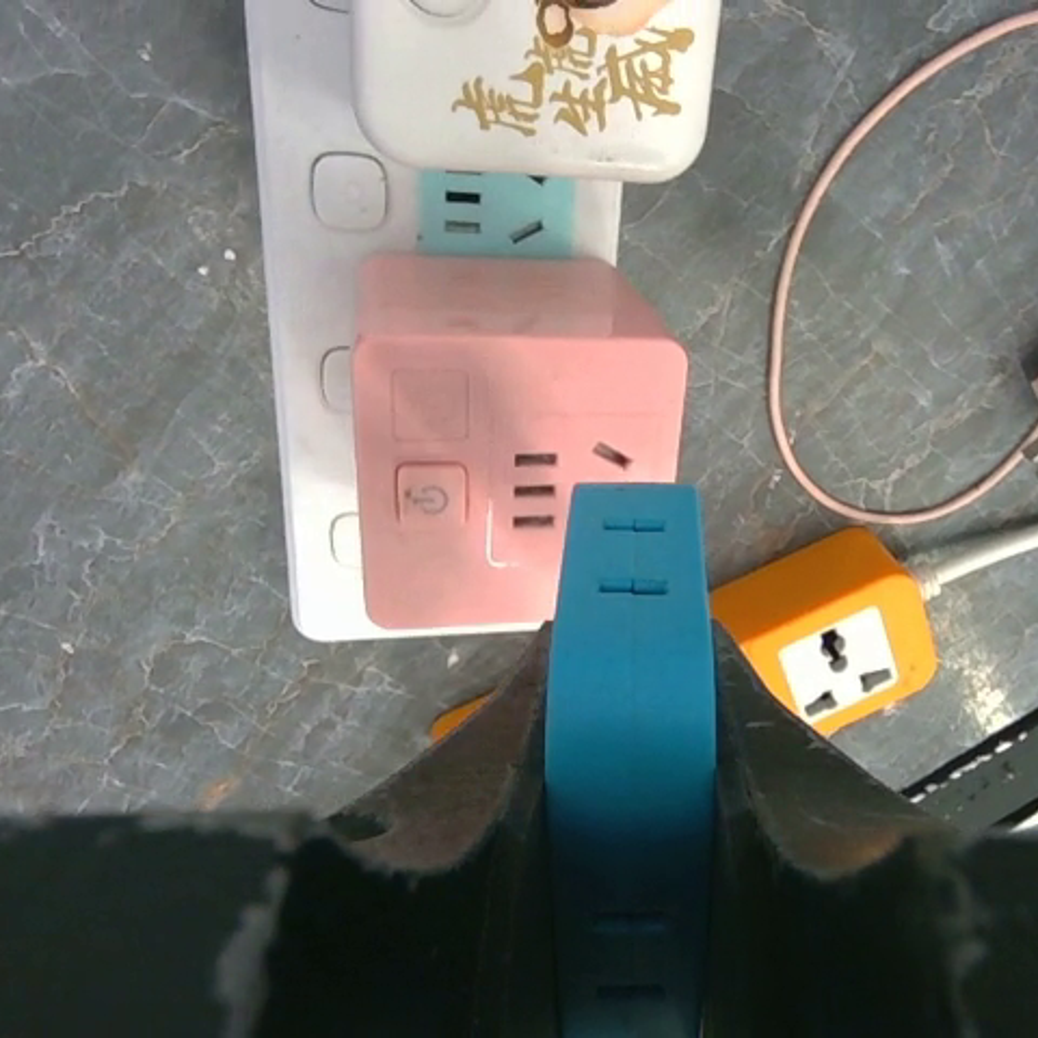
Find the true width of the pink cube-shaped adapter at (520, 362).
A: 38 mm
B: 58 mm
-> B
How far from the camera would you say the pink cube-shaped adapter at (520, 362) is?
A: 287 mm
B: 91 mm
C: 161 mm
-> C
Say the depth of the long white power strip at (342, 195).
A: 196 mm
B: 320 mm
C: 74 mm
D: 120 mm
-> A
